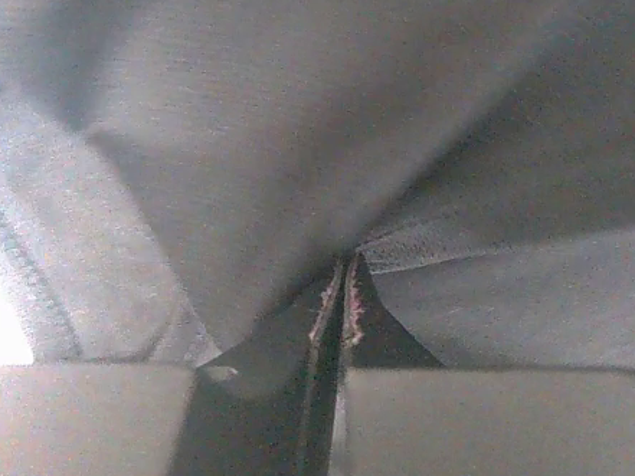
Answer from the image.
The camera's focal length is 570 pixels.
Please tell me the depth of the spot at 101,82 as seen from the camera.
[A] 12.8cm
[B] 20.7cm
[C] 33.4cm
[A]

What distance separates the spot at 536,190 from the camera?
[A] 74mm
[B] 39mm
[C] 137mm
[C]

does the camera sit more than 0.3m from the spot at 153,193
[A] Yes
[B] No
[B]

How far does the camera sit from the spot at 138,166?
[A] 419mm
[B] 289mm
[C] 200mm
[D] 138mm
[D]

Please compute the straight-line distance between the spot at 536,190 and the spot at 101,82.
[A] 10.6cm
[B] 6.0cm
[A]

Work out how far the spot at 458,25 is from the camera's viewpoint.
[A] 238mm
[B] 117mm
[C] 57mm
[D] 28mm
[B]

